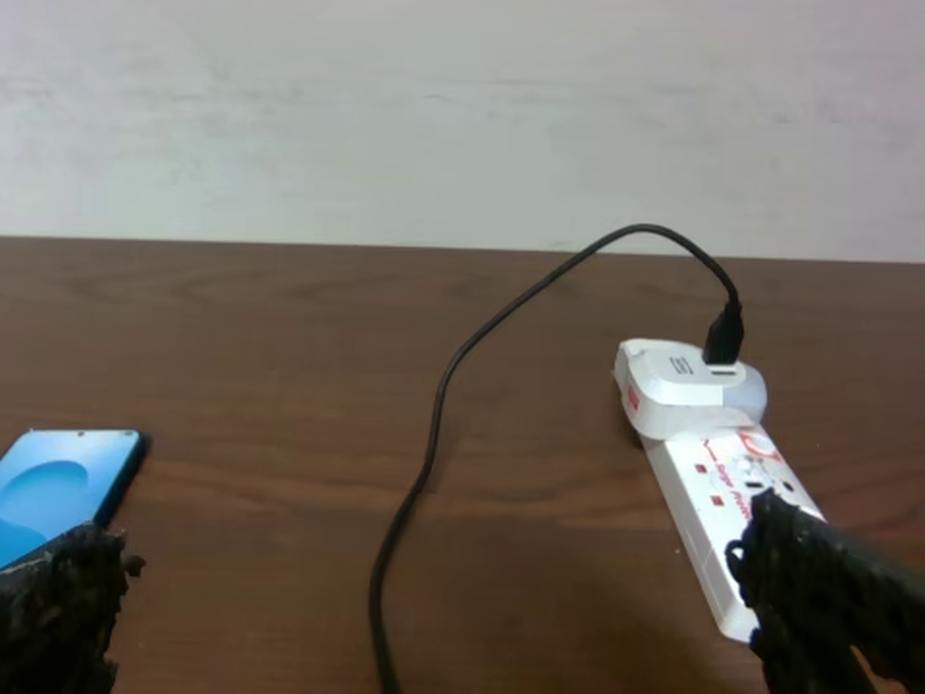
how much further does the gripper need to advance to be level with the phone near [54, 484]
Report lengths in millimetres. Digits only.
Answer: 193
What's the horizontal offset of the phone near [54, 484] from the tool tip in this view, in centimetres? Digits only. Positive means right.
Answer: -18.8
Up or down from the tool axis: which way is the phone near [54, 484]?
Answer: down
